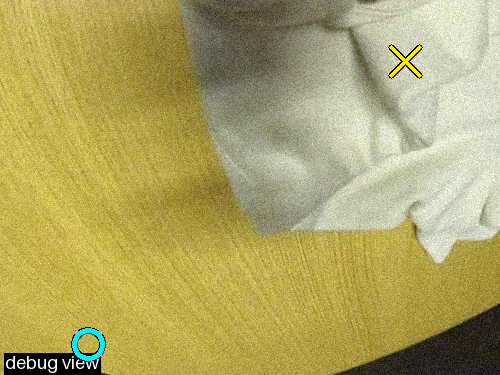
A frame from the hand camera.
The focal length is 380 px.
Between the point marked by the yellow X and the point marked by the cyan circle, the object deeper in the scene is the point marked by the cyan circle.
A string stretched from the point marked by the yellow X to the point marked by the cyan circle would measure 0.33 metres.
